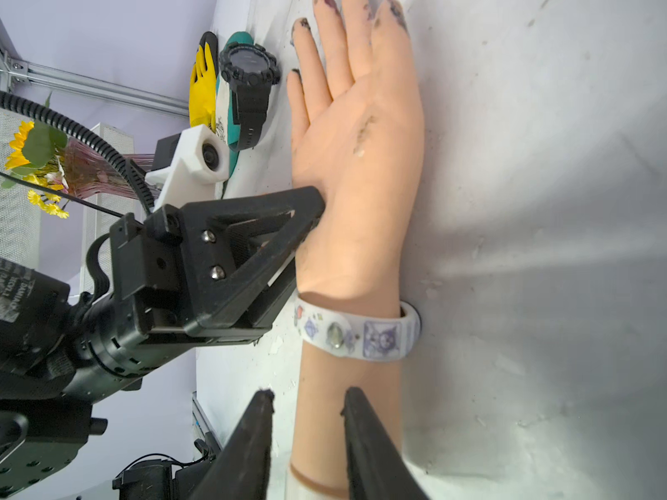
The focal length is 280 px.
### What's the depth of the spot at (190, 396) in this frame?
70 centimetres

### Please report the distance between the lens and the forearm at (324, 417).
11 centimetres

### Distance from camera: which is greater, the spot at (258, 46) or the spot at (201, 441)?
the spot at (201, 441)

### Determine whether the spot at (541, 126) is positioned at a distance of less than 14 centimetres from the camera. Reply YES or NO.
YES

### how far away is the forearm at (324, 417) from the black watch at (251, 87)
24 centimetres

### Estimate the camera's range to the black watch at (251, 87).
24 centimetres

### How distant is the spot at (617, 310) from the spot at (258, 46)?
30 centimetres

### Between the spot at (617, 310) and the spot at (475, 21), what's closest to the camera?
the spot at (617, 310)

